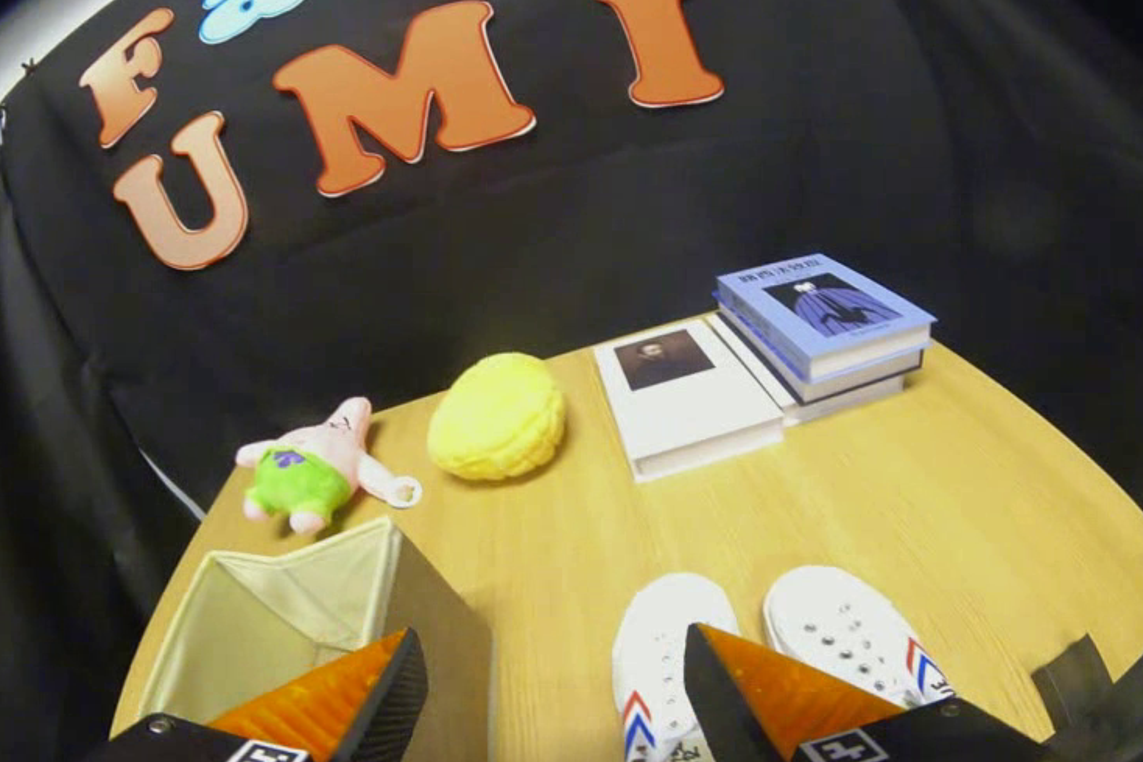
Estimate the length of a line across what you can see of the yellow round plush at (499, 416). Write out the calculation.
True size ≈ 13.5 cm
Edges: (433, 416), (564, 416)
Apparent size = 564 - 433 = 131 px
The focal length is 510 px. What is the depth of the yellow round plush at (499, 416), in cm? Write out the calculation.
Depth = focal length · true size / apparent size = 510 · 13.5 / 131 = 52.6 cm
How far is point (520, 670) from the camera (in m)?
0.337
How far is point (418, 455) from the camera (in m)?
0.656
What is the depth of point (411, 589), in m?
0.268
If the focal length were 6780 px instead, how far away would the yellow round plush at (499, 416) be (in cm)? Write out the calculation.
Depth = focal length · true size / apparent size = 6780 · 13.5 / 131 = 698.7 cm
